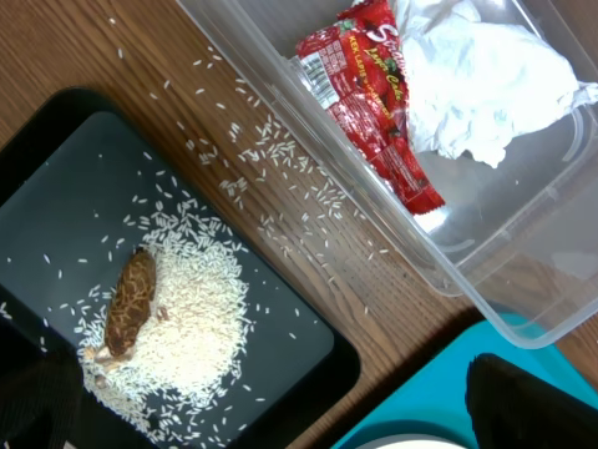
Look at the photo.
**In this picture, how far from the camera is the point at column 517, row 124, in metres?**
0.251m

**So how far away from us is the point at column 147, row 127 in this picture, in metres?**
0.276m

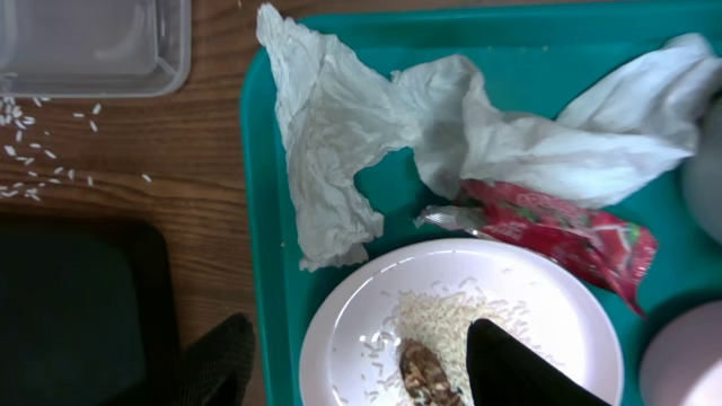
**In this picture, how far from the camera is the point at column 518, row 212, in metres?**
0.159m

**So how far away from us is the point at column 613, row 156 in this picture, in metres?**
0.158m

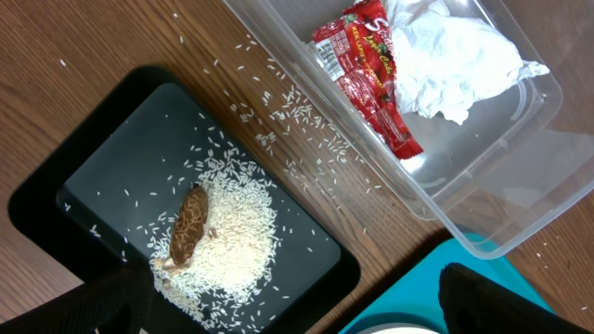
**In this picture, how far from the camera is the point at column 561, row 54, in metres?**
0.304m

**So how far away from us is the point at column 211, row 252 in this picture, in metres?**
0.302m

